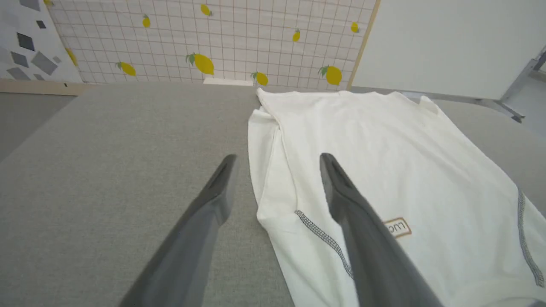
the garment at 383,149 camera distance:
34.2 cm
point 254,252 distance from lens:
21.7 cm
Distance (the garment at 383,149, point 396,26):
99.1 cm
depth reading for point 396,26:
100.6 cm
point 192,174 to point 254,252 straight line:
13.0 cm
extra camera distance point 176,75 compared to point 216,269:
76.8 cm
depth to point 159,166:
28.4 cm
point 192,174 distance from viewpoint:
27.8 cm
